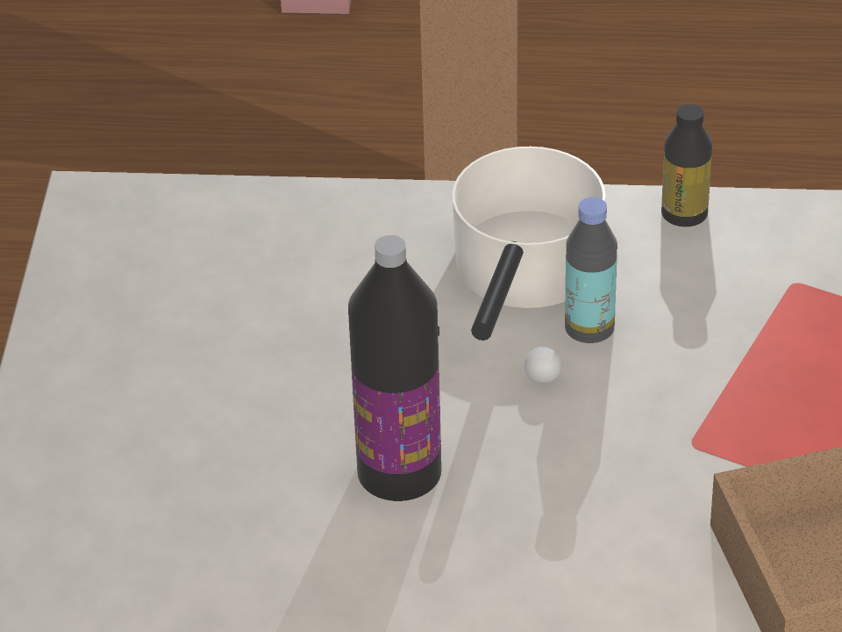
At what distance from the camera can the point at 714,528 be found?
271.5cm

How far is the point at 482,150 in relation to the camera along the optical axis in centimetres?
416.0

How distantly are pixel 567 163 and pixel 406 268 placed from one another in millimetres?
484

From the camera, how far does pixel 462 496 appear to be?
2767mm

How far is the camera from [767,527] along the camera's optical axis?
2720mm

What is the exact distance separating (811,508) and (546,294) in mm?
411

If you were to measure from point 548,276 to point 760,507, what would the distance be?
391 millimetres

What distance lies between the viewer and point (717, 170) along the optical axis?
4.340 metres

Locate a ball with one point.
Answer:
(542, 365)

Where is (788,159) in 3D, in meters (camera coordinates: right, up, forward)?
(0.596, 0.254, 4.357)

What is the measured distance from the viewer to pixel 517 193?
3.076 meters

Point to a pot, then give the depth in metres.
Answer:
[517, 226], 3.073 metres

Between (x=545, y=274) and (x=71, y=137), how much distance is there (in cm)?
168.0

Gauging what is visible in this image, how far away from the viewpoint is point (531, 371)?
2.866 metres

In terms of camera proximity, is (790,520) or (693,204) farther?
(693,204)

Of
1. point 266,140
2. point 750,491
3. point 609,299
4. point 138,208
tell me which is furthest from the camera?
point 266,140

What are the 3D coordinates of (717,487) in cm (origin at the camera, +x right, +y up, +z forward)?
(29.5, -17.1, 267.6)

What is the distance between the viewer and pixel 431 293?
2.639m

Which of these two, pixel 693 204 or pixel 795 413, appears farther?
pixel 693 204
